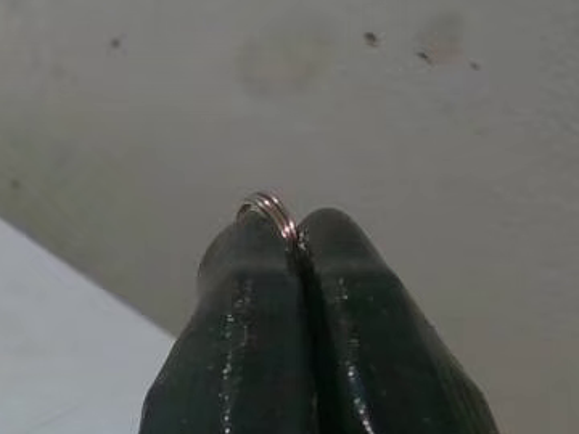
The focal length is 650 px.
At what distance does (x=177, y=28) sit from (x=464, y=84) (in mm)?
251

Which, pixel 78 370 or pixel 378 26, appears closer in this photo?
pixel 78 370

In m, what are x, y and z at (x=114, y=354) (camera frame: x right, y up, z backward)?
(-0.089, -0.070, -0.329)

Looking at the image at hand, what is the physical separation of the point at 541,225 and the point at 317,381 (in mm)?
348

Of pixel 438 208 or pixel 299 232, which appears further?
pixel 438 208

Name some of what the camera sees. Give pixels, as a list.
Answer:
- key ring [267, 211]

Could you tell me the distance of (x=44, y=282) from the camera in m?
0.39

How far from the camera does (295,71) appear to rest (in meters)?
0.47

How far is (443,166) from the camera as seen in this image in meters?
0.41

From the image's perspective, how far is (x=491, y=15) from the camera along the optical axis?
0.38 metres

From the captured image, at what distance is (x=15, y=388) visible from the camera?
29.4cm

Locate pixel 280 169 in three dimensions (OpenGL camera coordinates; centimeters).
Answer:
(-0.8, 3.6, -49.6)

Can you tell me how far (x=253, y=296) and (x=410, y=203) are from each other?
372mm

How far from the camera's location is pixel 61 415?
11.04 inches

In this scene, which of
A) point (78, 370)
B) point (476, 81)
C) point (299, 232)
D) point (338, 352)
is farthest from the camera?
point (476, 81)

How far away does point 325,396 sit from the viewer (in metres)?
0.07

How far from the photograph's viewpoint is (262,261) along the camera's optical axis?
0.255ft
